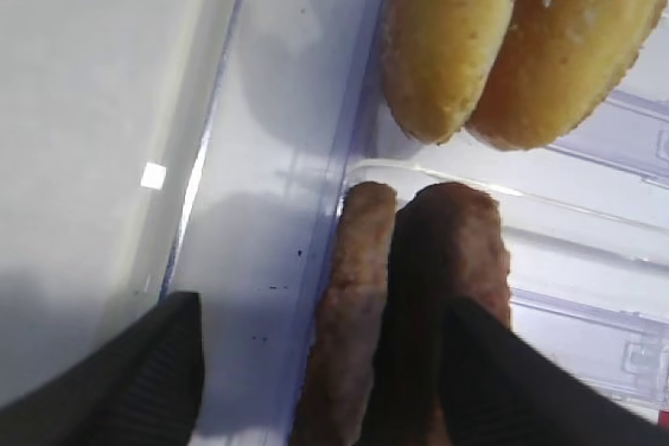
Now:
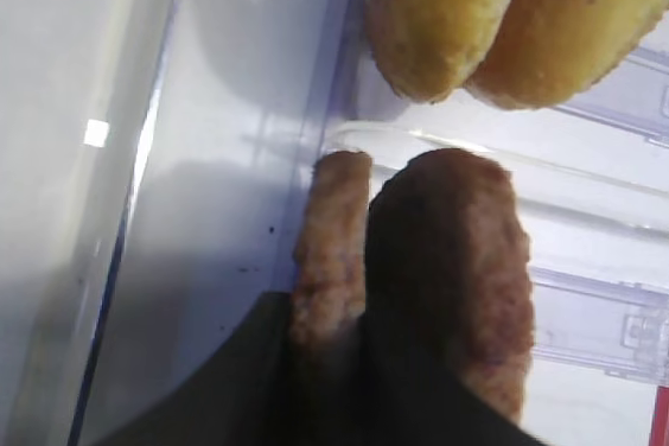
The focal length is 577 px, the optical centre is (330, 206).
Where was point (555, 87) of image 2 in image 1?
[539, 131]
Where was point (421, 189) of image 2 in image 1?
[424, 215]
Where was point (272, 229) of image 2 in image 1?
[300, 252]
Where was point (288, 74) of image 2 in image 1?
[317, 119]
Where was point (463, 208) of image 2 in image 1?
[455, 229]
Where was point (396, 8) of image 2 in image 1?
[404, 67]
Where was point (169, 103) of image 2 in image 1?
[215, 143]
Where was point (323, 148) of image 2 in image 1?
[345, 182]
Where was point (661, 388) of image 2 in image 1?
[662, 412]
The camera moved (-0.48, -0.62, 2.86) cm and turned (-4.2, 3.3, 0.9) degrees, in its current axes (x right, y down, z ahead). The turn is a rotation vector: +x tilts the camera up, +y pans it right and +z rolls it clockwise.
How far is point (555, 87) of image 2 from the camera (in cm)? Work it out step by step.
Same point in image 1: (539, 131)
Lens distortion: small
With the camera's turn undone = (539, 131) rotated by (4.2, -3.3, -0.9) degrees = (503, 86)
Parallax in x = 503 - 555 = -52 px
Pixels from centre = 503 - 330 = 173 px
Depth = (focal length * move right - pixels from centre * move ahead) / parallax = (577 * (-0.48) - 173 * 2.86) / (-52) = (-276.96 - 494.78) / (-52) = -771.74 / (-52) = 14.8 cm
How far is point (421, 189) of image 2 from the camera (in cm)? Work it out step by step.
Same point in image 1: (424, 215)
Lens distortion: small
With the camera's turn undone = (424, 215) rotated by (4.2, -3.3, -0.9) degrees = (390, 172)
Parallax in x = 390 - 421 = -31 px
Pixels from centre = 390 - 330 = 60 px
Depth = (focal length * move right - pixels from centre * move ahead) / parallax = (577 * (-0.48) - 60 * 2.86) / (-31) = (-276.96 - 171.6) / (-31) = -448.56 / (-31) = 14.5 cm
